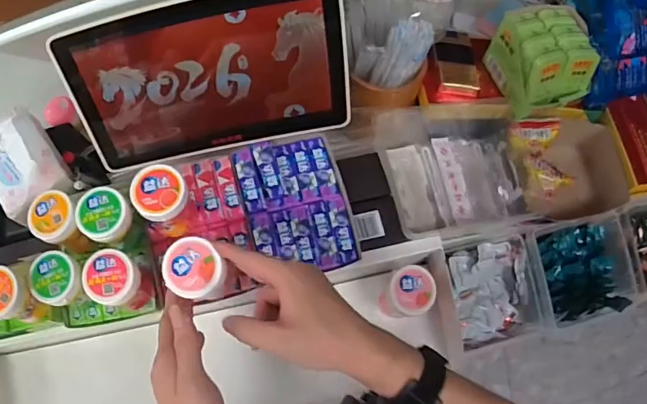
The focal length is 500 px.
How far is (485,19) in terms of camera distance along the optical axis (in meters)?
0.800

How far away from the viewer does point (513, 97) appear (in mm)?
618

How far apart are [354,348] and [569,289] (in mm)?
571

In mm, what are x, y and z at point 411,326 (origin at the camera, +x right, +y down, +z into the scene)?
(117, 151, 620)

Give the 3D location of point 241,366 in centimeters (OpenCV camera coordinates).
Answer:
(-9.4, 19.4, 56.4)

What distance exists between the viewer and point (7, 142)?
0.508 metres

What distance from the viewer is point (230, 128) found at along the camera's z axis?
19.57 inches

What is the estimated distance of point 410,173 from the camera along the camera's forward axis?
0.659 m

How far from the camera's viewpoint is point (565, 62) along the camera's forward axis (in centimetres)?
57.1

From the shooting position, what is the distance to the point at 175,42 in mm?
657

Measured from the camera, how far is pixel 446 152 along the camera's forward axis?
2.220ft

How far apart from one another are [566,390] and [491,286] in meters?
1.097

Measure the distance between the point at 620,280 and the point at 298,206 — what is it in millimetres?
601

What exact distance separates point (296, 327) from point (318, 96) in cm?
23.1

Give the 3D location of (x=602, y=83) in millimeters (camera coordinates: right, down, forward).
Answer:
(415, -184, 634)

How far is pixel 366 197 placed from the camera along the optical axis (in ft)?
1.913
